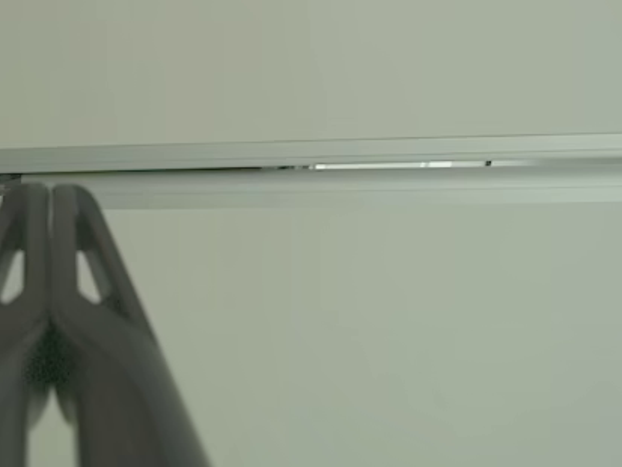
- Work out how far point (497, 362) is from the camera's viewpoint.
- 96.3 centimetres
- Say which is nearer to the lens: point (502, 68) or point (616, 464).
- Point (502, 68)
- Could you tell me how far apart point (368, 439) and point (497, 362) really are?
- 17.3 centimetres
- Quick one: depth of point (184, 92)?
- 69.9 centimetres
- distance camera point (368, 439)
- 97.5 centimetres
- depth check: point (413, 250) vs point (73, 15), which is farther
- Point (413, 250)
